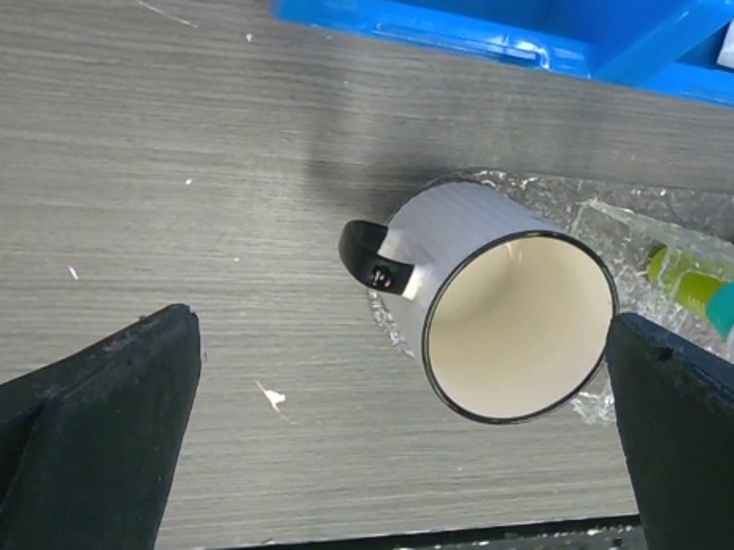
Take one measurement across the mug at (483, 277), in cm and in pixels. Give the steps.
True size: about 12.0 cm
Edge pixels: (422, 192), (570, 398)
Apparent size = sqrt((570 - 422)^2 + (398 - 192)^2) = 254 px
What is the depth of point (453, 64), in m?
0.344
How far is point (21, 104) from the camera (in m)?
0.295
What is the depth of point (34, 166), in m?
0.305
